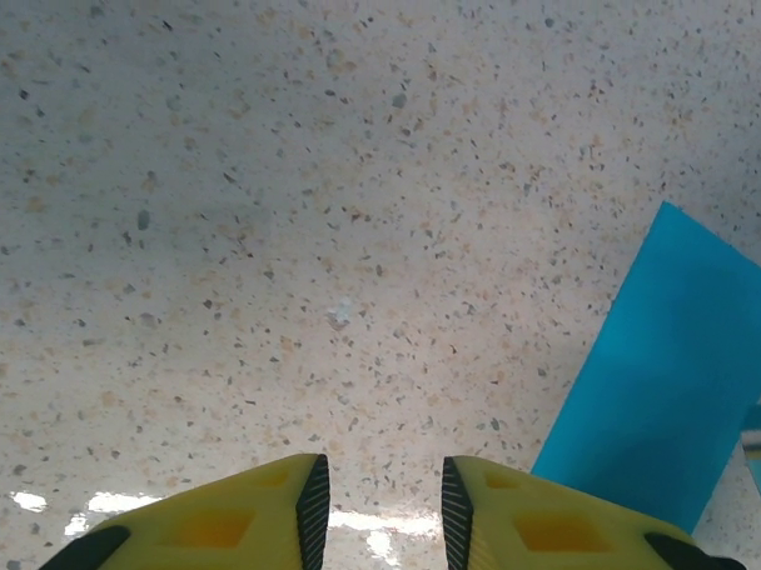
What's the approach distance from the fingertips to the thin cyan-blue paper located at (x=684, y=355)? Roughly 106 millimetres ahead of the tips.
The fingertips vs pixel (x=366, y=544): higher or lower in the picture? The fingertips are higher in the picture.
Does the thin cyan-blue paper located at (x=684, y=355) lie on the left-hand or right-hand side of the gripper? I'm going with right.
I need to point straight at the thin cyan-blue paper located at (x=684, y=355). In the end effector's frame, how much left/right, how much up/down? Shift 126 millimetres to the right and 41 millimetres down.
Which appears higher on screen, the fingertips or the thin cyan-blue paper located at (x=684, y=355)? In the image, the thin cyan-blue paper located at (x=684, y=355) appears higher than the fingertips.
